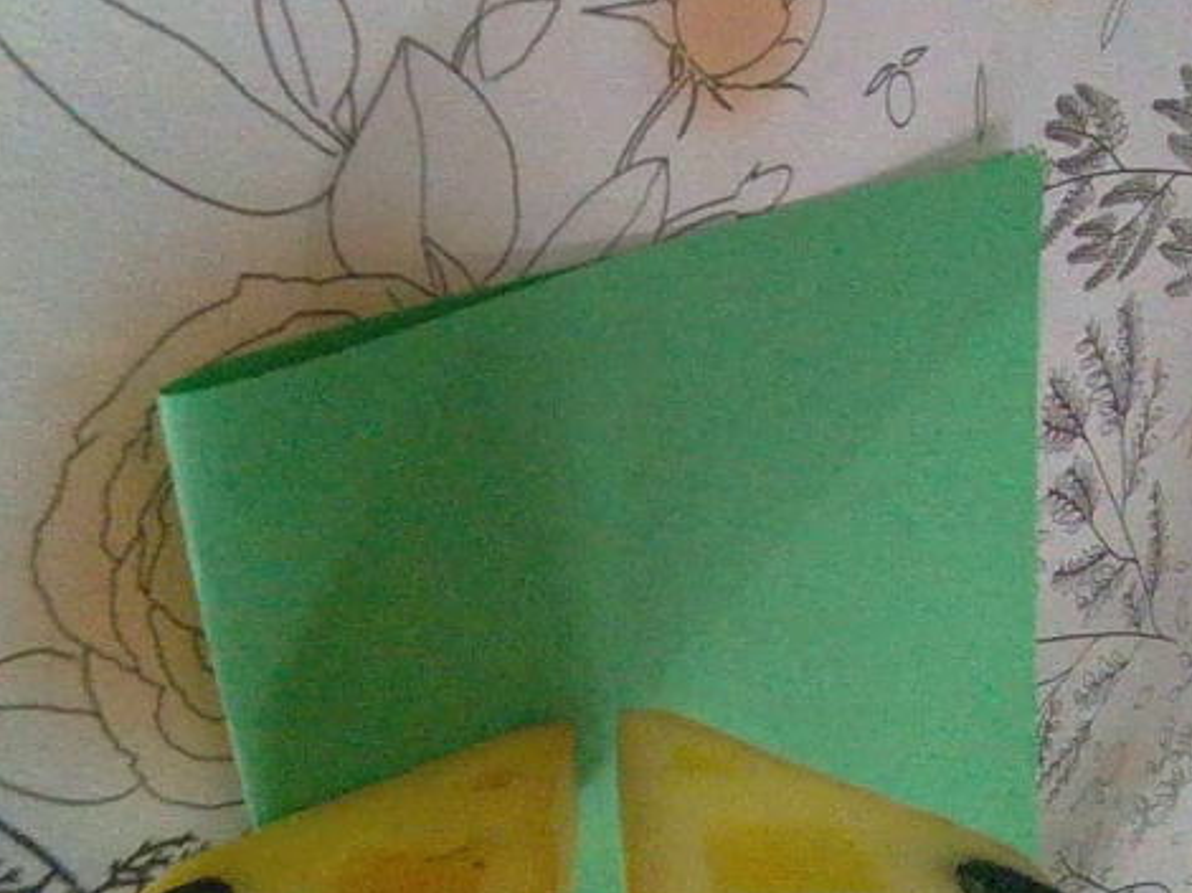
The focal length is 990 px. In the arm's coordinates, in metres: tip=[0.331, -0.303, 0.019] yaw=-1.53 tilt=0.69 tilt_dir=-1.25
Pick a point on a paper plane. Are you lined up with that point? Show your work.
Paper plane: pixel (617, 475)
Spot straight below the gripper: (580, 752)
Gap right in the picture ≈ 0.003 m
Gap up in the picture ≈ 0.029 m
Picture right, in the arm's axes = (cos(yaw), sin(yaw)) = (cos(-1.53), sin(-1.53)) = (0.041, -0.999)
Picture up, in the arm's axes = (-sin(yaw), cos(yaw)) = (0.999, 0.041)
Move = gap right × picture right + gap up × picture up = 0.003 × (0.041, -0.999) + 0.029 × (0.999, 0.041) = (0.029, -0.002) m
New position = tip + move = (0.331, -0.303) + (0.029, -0.002) = (0.360, -0.305) m
Distance to move = √(0.029² + (-0.002)²) = 0.029 m
Lined up (within 0.02 m)? 0.029 ≥ 0.02, so no
